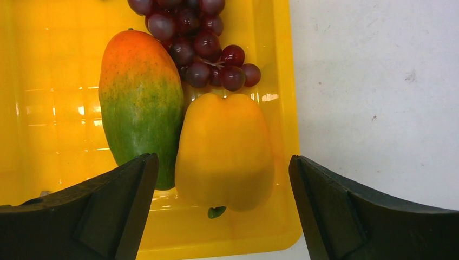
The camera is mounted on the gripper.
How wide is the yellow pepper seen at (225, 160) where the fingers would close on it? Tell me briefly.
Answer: Somewhere near 6.6 centimeters.
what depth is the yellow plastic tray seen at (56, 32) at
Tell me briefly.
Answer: Somewhere near 20.9 centimeters.
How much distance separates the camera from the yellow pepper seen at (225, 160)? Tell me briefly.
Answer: Maybe 15.3 centimeters.
